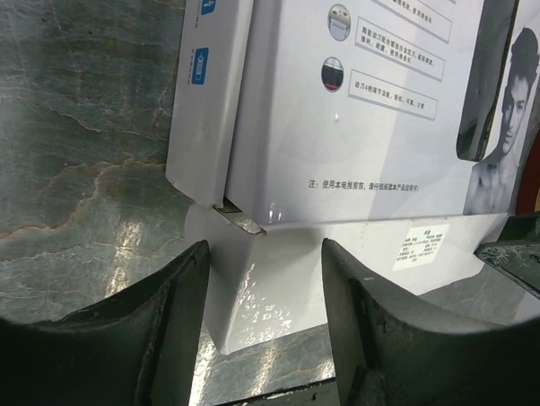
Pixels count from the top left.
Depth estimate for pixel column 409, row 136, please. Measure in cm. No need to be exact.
Estimated at 18cm.

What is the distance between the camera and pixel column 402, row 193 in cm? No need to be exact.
19cm, roughly.

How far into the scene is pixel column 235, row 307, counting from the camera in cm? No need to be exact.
About 14cm from the camera.

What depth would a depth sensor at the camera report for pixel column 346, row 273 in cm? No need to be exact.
The camera is 10cm from pixel column 346, row 273.

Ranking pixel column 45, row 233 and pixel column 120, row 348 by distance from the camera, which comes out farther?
Pixel column 45, row 233, it's more distant.

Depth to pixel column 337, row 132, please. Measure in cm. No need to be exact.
The depth is 15cm.

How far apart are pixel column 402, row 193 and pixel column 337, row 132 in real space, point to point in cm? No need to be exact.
About 6cm apart.

